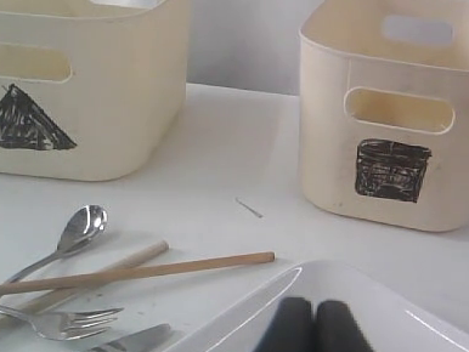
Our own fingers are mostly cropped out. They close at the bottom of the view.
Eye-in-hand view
the wooden stick @ (45, 301) forward separation from the jaw tips along the gripper's pointing direction	233 mm.
the wooden chopstick @ (102, 277) forward separation from the jaw tips along the gripper's pointing direction	255 mm.
the wooden chopstick @ (102, 277) left/right of gripper	Left.
side shift to align with the wooden stick @ (45, 301)	Left by 167 mm.
